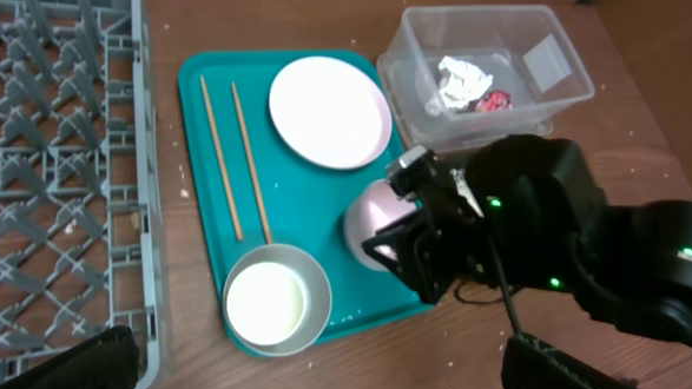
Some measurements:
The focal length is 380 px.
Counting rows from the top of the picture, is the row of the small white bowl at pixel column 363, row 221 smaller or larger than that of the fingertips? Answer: smaller
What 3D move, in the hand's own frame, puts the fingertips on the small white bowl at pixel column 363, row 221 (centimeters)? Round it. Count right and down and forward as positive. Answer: [5, 14, 35]
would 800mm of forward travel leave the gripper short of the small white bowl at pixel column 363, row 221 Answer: no
